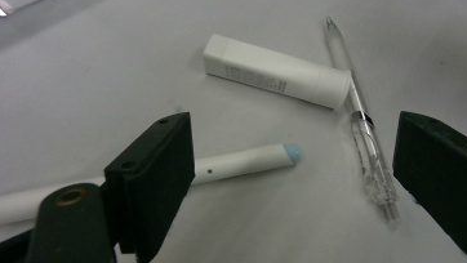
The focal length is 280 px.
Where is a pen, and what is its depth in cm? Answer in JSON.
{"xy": [379, 183], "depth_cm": 16.4}
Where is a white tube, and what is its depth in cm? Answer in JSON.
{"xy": [276, 156], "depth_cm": 15.1}
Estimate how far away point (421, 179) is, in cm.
8.5
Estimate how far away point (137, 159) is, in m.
0.068
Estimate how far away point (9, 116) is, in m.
0.150
